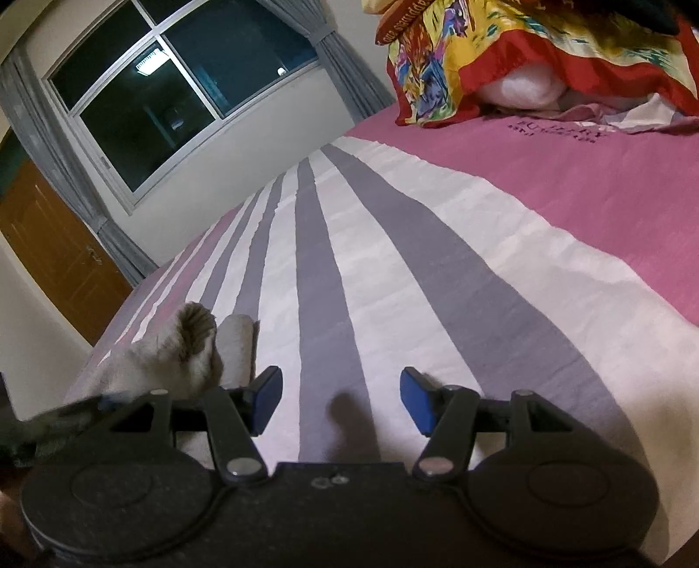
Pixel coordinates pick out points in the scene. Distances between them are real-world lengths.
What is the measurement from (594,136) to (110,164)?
252.5cm

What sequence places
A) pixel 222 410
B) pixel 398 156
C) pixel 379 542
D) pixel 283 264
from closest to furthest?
pixel 379 542 → pixel 222 410 → pixel 283 264 → pixel 398 156

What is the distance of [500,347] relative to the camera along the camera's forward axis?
5.94 inches

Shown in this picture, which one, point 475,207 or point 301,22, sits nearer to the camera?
point 475,207

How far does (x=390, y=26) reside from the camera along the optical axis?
564 mm

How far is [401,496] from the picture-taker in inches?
1.91

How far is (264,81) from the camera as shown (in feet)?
5.56

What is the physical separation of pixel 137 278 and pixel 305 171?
5.475 ft

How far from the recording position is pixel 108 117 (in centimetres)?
154.3

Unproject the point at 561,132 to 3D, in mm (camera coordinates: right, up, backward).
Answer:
(261, 198, -291)

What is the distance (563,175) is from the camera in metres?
0.23

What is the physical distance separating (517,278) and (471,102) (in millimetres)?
435

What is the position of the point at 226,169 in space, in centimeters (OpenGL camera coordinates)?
(-75.6, 81.1, -186.7)

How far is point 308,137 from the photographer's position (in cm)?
186.4

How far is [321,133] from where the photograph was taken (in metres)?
1.87

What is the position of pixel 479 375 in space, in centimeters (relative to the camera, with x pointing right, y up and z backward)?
(6.5, -3.9, -14.5)

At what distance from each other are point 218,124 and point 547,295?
2146 mm

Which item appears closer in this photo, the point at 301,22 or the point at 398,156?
the point at 398,156

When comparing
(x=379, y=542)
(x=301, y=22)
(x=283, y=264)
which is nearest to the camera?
(x=379, y=542)

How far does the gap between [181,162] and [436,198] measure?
204.1cm

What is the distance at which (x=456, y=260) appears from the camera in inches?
8.89

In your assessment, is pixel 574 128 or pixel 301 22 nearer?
pixel 574 128

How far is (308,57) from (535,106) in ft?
6.17
